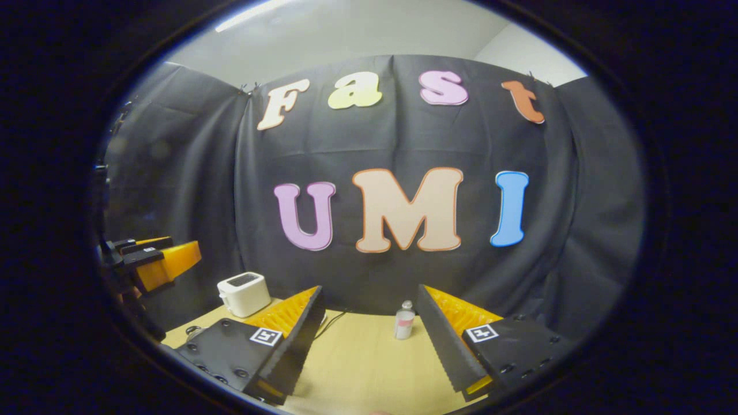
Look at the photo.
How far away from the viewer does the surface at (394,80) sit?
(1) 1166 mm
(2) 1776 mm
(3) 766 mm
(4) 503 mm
(4) 503 mm
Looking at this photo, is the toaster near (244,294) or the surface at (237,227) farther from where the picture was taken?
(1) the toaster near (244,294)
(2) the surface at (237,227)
(2) the surface at (237,227)
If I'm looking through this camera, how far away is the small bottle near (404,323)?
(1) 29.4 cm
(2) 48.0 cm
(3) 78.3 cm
(2) 48.0 cm
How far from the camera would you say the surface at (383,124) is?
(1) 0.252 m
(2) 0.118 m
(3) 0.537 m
(3) 0.537 m
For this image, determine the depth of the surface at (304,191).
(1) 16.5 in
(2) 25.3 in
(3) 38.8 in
(2) 25.3 in
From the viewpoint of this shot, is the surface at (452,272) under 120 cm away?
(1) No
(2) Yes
(2) Yes
